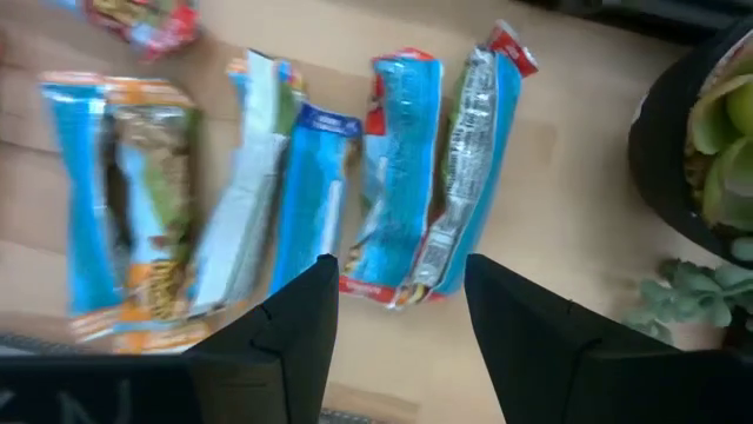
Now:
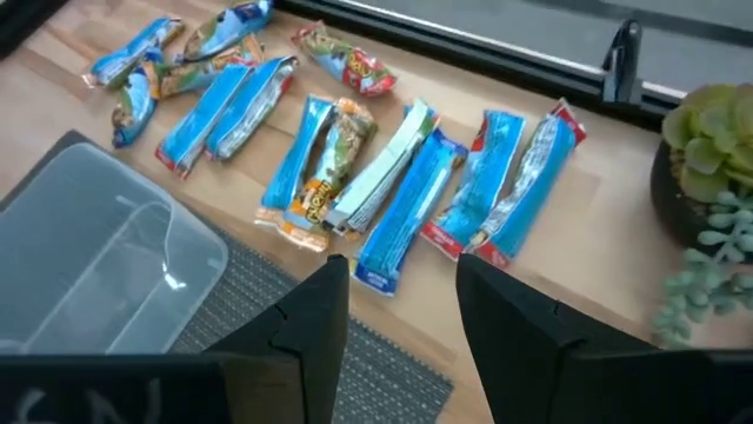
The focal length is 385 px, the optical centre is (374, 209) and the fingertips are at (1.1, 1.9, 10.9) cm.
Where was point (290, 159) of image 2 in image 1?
[80, 233]
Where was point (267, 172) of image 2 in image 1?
[49, 230]
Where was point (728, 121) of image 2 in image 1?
out of view
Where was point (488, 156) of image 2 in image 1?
[401, 152]
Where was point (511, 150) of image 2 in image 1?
[432, 129]
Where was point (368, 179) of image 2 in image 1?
[227, 241]
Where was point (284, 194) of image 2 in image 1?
[101, 291]
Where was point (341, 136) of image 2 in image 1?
[148, 164]
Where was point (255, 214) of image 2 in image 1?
[74, 330]
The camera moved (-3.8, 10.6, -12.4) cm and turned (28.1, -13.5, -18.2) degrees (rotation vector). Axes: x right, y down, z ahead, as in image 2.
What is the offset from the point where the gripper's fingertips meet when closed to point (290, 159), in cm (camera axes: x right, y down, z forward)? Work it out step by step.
Match in image 1: (80, 233)
Lens distortion: small
Corrected for the turn = (80, 233) rotated by (-28.1, 13.5, 18.2) degrees = (162, 341)
Parallax in y = 341 - 159 = 182 px
Pixels from centre = 341 - 209 = 132 px
Depth = (focal length × move down - pixels from centre × move ahead) / parallax = (385 × 10.6 - 132 × (-12.4)) / 182 = (4081 - (-1636.8)) / 182 = 5717.8 / 182 = 31.4 cm
Right of the camera = (x - centre x) × depth / focal length = (290 - 374) × 31.4 / 385 = -6.9 cm
Down from the camera = (y - centre y) × depth / focal length = (159 - 209) × 31.4 / 385 = -4.1 cm
Offset = (right, down, depth) - fingertips = (-6.9, -4.1, 31.4) - (1.1, 1.9, 10.9) = (-8.0, -6.0, 20.5) cm
Between the fingers? no
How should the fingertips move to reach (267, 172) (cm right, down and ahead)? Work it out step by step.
Match in image 1: (49, 230)
Lens distortion: small
Corrected for the turn = (49, 230) rotated by (-28.1, 13.5, 18.2) degrees = (141, 329)
Parallax in y = 329 - 172 = 157 px
Pixels from centre = 329 - 209 = 120 px
Depth = (focal length × move down - pixels from centre × move ahead) / parallax = (385 × 10.6 - 120 × (-12.4)) / 157 = (4081 - (-1488)) / 157 = 5569 / 157 = 35.5 cm
Right of the camera = (x - centre x) × depth / focal length = (267 - 374) × 35.5 / 385 = -9.9 cm
Down from the camera = (y - centre y) × depth / focal length = (172 - 209) × 35.5 / 385 = -3.4 cm
Offset = (right, down, depth) - fingertips = (-9.9, -3.4, 35.5) - (1.1, 1.9, 10.9) = (-11.0, -5.3, 24.6) cm
Between the fingers? no
